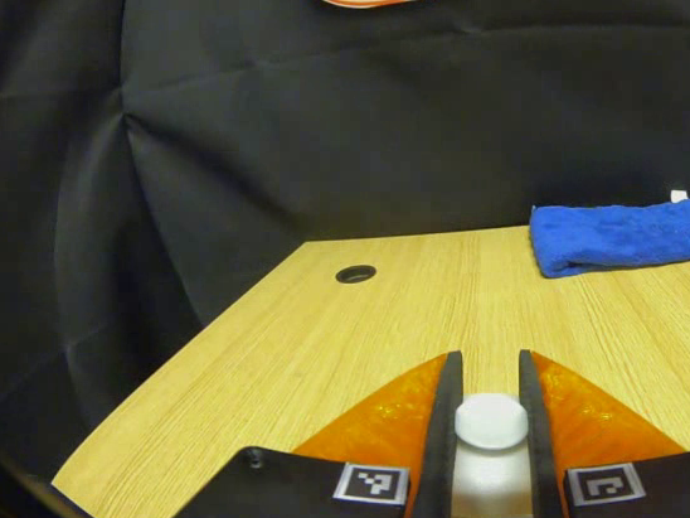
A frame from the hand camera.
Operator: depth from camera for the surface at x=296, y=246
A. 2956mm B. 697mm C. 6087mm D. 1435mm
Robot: B
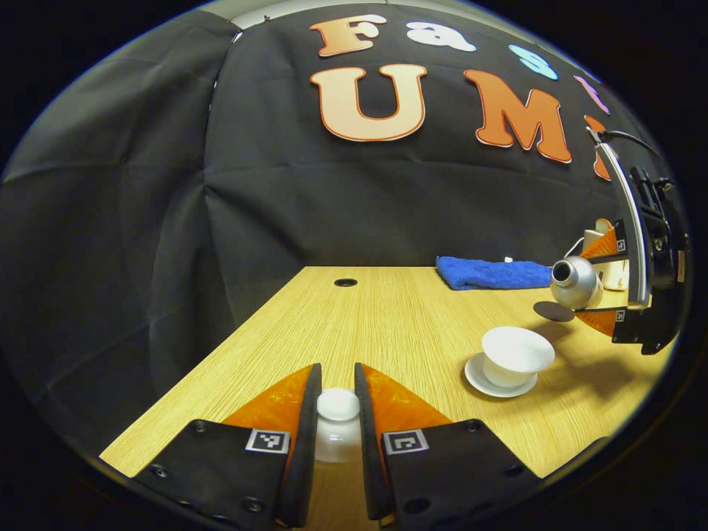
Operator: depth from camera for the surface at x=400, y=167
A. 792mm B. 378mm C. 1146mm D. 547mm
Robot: D
